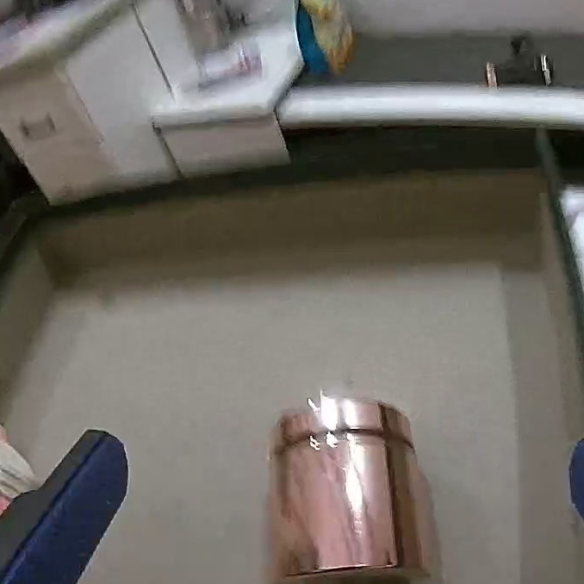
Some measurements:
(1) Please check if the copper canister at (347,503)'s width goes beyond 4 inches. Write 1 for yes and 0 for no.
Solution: 0
